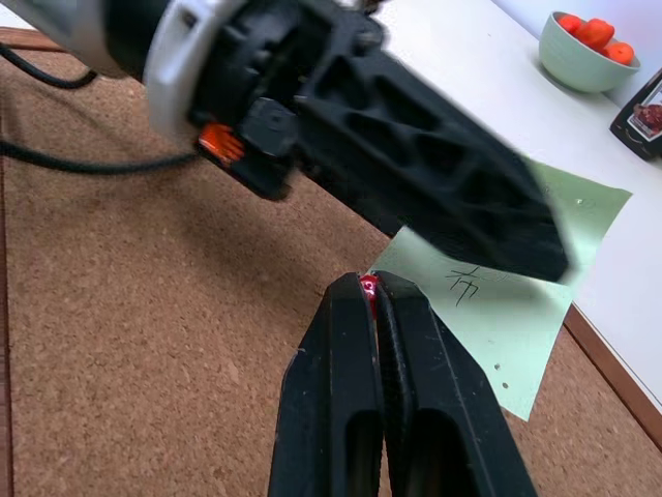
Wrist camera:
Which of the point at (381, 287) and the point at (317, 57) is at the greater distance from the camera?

The point at (317, 57).

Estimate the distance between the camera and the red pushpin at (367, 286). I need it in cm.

8.8 centimetres.

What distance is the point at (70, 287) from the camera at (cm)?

15.6 centimetres.

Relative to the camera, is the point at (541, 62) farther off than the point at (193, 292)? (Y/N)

Y.

